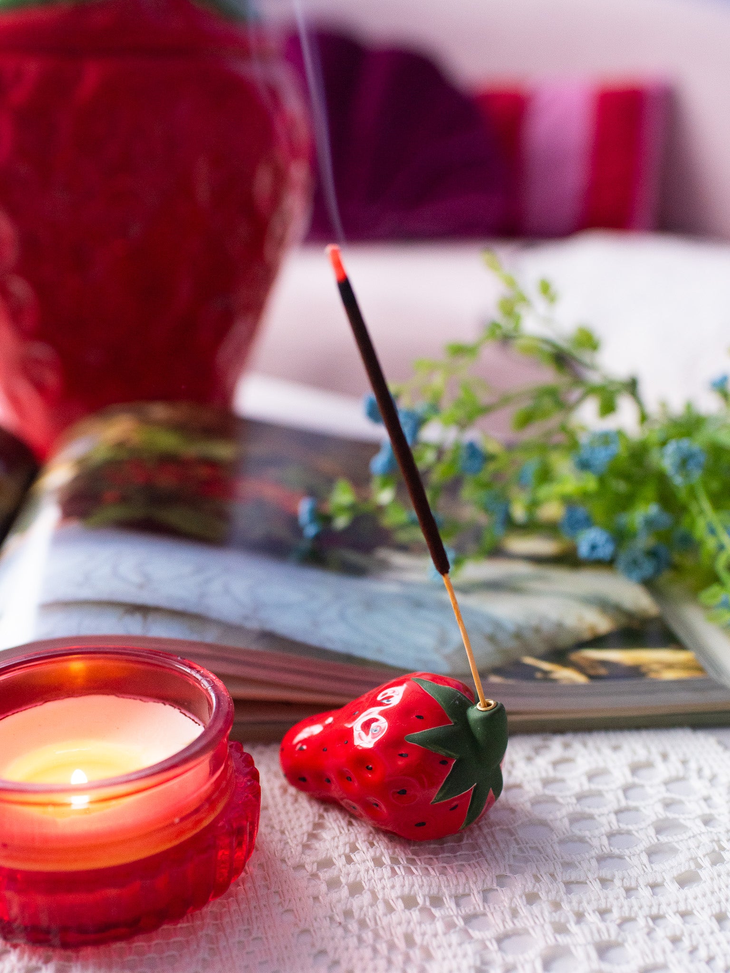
The actual length of the incense stick at column 405, row 458 is close to 146 millimetres.
The actual length of the blue flower at column 643, row 561 is close to 25 millimetres.
The breadth of the green strawberry calyx at column 465, row 746 is about 41 millimetres.
Between the blue flower at column 643, row 561 and the green strawberry calyx at column 465, row 746, the more distant from the lens is the blue flower.
